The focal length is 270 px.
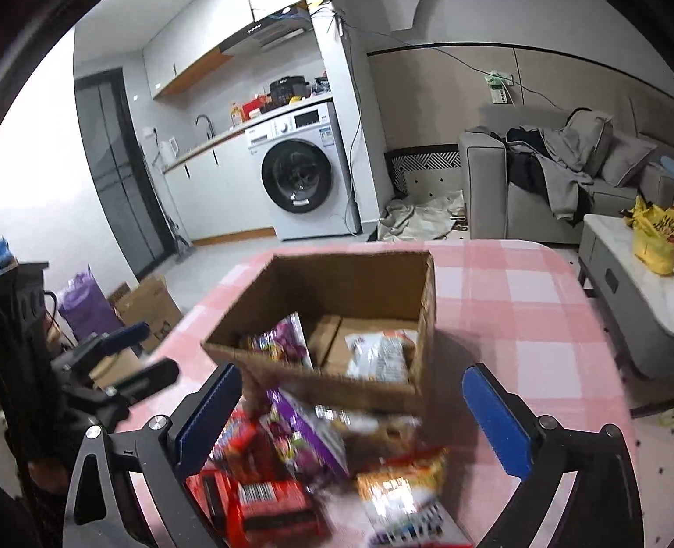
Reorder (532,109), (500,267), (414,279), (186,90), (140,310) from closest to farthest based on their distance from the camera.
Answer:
(414,279) < (500,267) < (140,310) < (532,109) < (186,90)

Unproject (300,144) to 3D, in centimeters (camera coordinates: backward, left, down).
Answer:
(-169.6, 25.9, -88.8)

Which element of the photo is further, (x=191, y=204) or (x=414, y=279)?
(x=191, y=204)

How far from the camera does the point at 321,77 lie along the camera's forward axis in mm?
1548

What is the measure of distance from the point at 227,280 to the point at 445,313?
518 millimetres

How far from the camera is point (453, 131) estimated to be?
2.090 m

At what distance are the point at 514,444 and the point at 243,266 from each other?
70.9 cm

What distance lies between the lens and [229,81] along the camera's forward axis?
2071 mm

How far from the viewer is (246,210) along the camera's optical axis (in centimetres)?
230.7

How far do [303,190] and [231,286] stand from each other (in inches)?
57.73

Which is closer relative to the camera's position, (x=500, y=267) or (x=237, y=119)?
(x=500, y=267)

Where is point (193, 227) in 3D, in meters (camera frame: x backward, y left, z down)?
(-2.663, 1.586, -0.534)

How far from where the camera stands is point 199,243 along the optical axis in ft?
9.063

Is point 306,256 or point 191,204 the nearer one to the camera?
point 306,256

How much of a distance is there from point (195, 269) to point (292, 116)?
158.2 centimetres

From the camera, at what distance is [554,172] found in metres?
1.003

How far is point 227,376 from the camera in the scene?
9.5 centimetres

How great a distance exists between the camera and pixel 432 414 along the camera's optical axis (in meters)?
0.247

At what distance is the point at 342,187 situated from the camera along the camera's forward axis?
1811 mm

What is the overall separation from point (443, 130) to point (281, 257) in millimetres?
2411

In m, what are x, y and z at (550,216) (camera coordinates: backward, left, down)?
(-1.106, -1.148, -0.337)

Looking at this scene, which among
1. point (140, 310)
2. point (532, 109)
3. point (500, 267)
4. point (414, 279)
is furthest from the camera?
point (532, 109)

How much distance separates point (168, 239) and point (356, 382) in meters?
3.098
